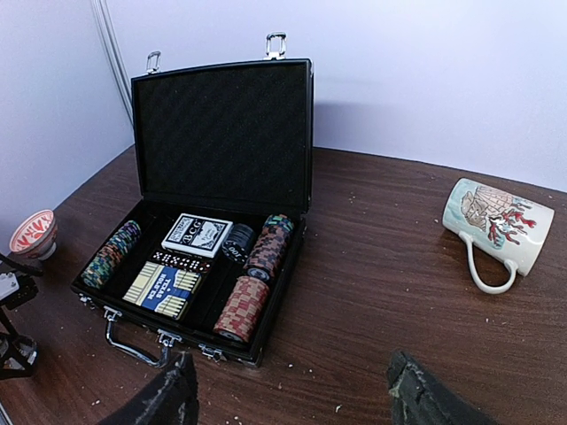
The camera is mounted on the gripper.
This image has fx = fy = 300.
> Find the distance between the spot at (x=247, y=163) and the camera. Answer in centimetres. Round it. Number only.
42
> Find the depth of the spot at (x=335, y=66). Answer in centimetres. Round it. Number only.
50
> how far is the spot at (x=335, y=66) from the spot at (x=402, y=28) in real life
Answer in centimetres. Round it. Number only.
14
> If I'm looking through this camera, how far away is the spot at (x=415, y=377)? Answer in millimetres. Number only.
71
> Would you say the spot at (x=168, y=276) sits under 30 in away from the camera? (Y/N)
Y
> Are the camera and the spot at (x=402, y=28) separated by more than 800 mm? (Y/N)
N
